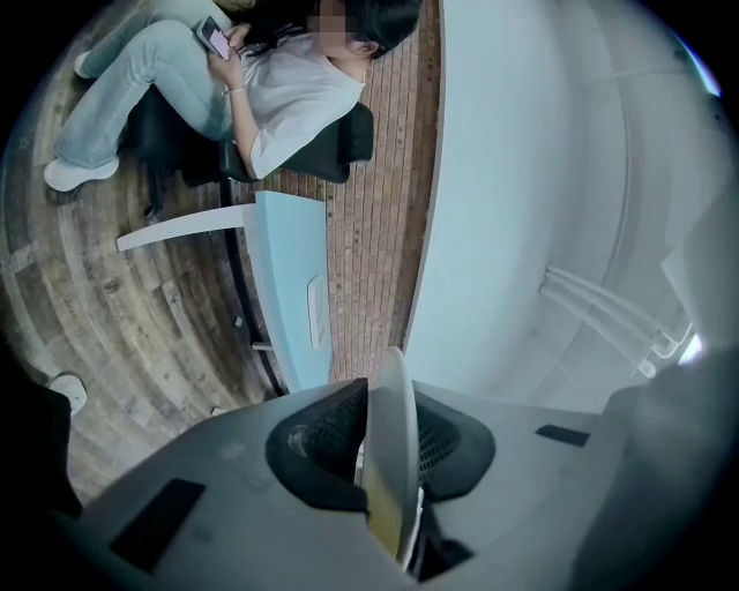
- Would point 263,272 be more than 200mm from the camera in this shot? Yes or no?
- Yes
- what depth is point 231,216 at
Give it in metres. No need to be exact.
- Roughly 0.32m
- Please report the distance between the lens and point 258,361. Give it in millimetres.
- Roughly 1459mm
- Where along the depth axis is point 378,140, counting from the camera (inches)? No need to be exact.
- Roughly 34in
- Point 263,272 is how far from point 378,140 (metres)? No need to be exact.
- Roughly 1.07m
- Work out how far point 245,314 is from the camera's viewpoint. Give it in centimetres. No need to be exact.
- Roughly 130cm
